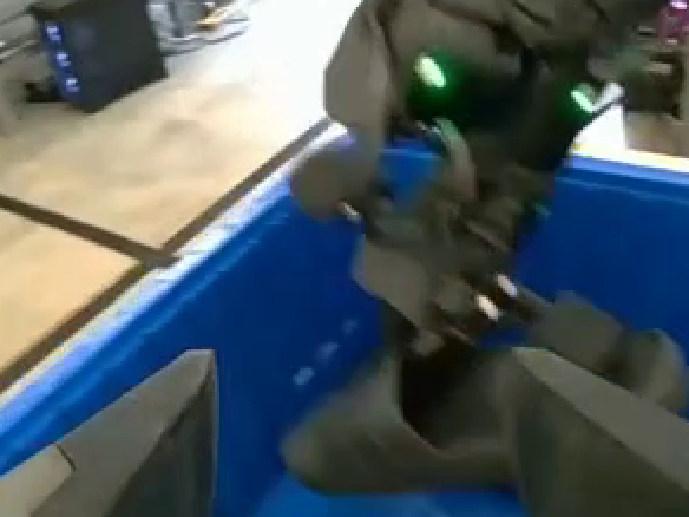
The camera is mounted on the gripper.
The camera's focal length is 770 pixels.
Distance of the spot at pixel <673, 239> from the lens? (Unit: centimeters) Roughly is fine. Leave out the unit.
47
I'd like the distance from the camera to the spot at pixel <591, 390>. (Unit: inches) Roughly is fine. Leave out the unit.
4
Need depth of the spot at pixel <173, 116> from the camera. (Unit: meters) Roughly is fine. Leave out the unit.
3.19
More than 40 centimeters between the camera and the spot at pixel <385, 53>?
No
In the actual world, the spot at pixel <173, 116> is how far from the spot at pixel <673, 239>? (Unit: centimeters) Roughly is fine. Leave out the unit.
294
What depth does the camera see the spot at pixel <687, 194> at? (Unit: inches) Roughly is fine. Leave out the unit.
18
